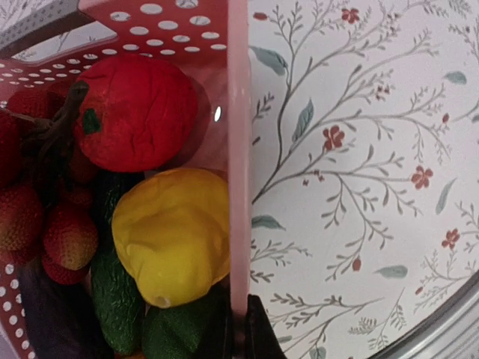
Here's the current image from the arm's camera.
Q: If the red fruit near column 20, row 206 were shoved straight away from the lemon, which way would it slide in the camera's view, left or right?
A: left
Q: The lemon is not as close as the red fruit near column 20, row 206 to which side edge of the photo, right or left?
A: left
